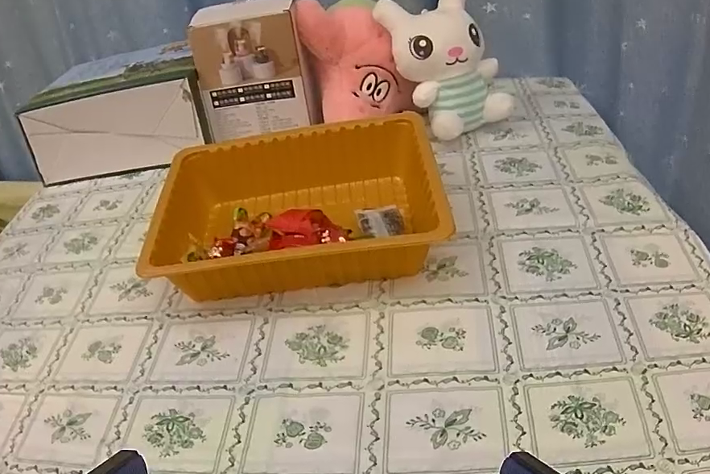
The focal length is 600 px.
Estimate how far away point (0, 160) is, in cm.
140.7
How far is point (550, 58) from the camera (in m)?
0.822
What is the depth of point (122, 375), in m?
0.500
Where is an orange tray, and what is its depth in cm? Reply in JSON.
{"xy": [345, 166], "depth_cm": 63.9}
